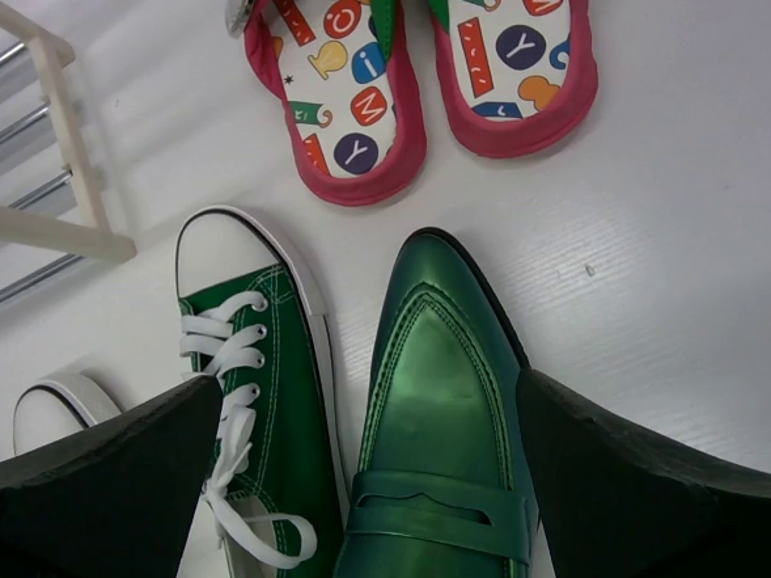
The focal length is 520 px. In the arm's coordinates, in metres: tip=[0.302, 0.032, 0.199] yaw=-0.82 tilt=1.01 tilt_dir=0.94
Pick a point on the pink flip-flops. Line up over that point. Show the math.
Pink flip-flops: at (415, 93)
Spot straight below the gripper: (443, 379)
Offset right in the picture ~ -0.017 m
Offset up in the picture ~ 0.172 m
Picture right, in the arm's axes = (cos(yaw), sin(yaw)) = (cos(-0.82), sin(-0.82)) = (0.682, -0.731)
Picture up, in the arm's axes = (-sin(yaw), cos(yaw)) = (0.731, 0.682)
Move = offset right * picture right + offset up * picture up = -0.017 * (0.682, -0.731) + 0.172 * (0.731, 0.682) = (0.114, 0.130) m
Goal = tip + move = (0.302, 0.032) + (0.114, 0.130) = (0.416, 0.162) m
Length of the move = sqrt(0.114**2 + 0.130**2) = 0.173 m
Lined up to begin with (within 0.02 m)? 0.173 >= 0.02, so no
